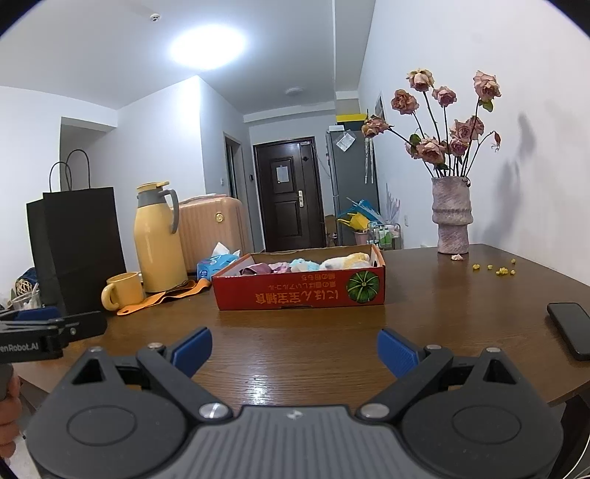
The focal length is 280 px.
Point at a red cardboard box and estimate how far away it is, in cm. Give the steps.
Position in the image: (330, 288)
Opposite edges: (212, 285), (385, 273)
Size in pixels = √((385 - 212)² + (285 - 273)²) = 173 px
Actual size ≈ 32.2 cm
Distance from the camera = focal length · actual size / size in pixels = 280 · 32.2 / 173 = 52.1 cm
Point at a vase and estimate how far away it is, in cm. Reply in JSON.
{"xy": [451, 205], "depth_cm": 70.3}
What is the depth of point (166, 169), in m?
2.888
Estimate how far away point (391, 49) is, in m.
1.423
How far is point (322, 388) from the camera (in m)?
0.271
